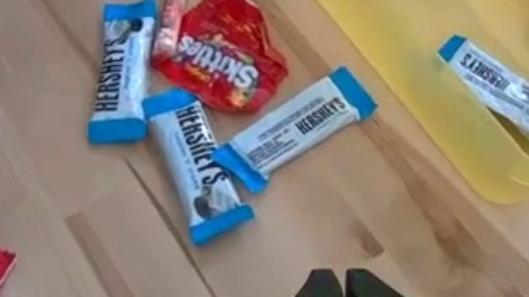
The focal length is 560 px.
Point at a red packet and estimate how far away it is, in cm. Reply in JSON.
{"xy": [226, 64], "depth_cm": 32.4}
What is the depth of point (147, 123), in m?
0.31
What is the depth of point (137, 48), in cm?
32.5
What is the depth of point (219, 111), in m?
0.32
